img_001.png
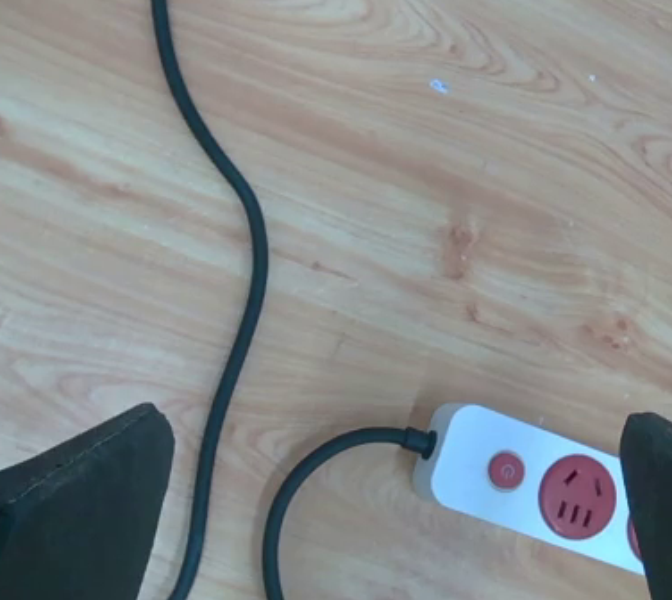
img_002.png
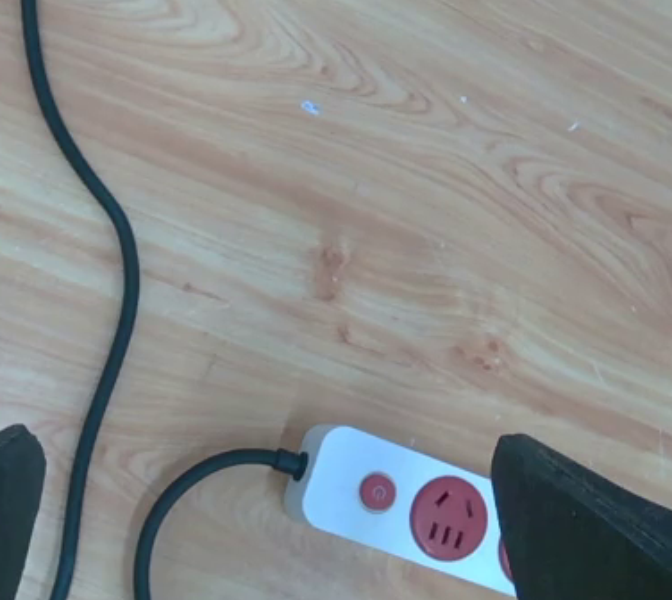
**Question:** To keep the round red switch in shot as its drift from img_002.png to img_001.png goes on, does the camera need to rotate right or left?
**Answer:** Right

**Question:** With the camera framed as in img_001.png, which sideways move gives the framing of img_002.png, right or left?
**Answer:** Right

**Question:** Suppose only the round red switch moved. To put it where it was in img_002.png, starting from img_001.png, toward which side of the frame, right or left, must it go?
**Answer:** Left

